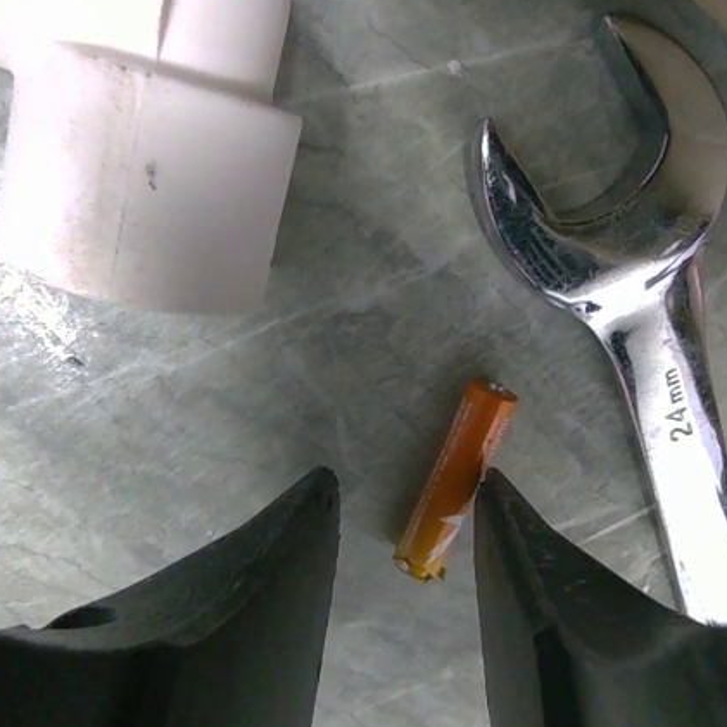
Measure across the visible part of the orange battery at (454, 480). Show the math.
True span ≈ 4.4 cm
Opposite edges: (414, 575), (497, 383)
Apparent span = √((497 - 414)² + (575 - 383)²) = 209 px
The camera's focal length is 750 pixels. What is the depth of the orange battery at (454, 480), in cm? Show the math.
Distance from the camera = focal length · true span / apparent span = 750 · 4.4 / 209 = 15.8 cm
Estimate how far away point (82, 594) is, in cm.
15.0
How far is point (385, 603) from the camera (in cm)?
16.7
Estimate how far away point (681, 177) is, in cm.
13.6
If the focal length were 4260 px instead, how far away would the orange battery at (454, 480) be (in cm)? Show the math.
Distance from the camera = focal length · true span / apparent span = 4260 · 4.4 / 209 = 89.7 cm
